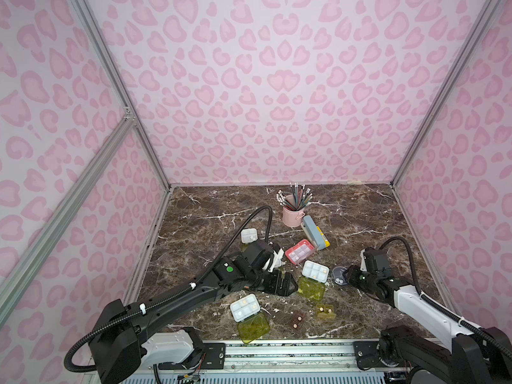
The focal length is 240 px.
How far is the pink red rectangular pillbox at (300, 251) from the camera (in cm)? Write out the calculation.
Edge pixels: (288, 259), (312, 243)
Real size: about 12.1 cm
Apparent size = sqrt((312 - 288)^2 + (259 - 243)^2) = 29 px
Depth = focal length * real size / apparent size = 240 * 12.1 / 29 = 100.1 cm
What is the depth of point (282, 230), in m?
1.06
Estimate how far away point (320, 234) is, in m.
1.00
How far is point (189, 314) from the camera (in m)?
0.83
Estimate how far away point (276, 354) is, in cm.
76.3
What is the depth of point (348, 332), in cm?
79.7
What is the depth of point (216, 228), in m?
1.07
